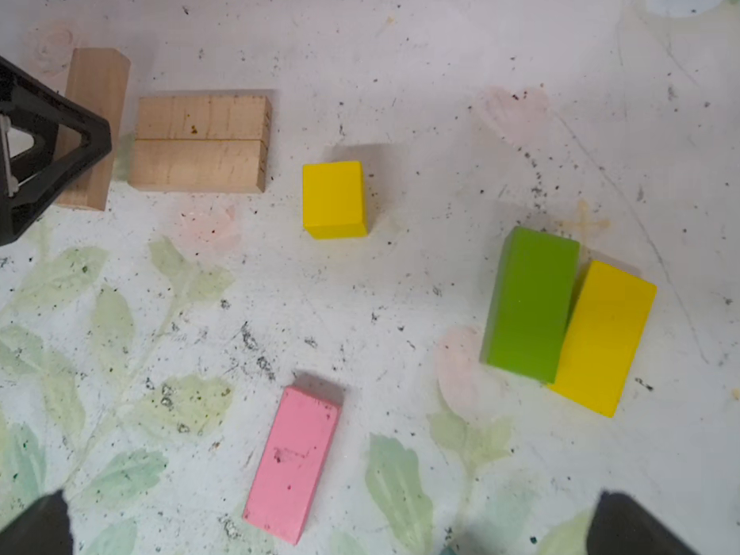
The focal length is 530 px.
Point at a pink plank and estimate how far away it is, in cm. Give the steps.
Position in the image: (291, 463)
Opposite edges: (262, 454), (319, 473)
Apparent size = √((319 - 262)² + (473 - 454)²) = 60 px
True size ≈ 2.8 cm
Distance = focal length · true size / apparent size = 530 · 2.8 / 60 = 24.7 cm
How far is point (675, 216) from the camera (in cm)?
26.3
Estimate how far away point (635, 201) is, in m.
0.27
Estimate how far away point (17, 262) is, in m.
0.31
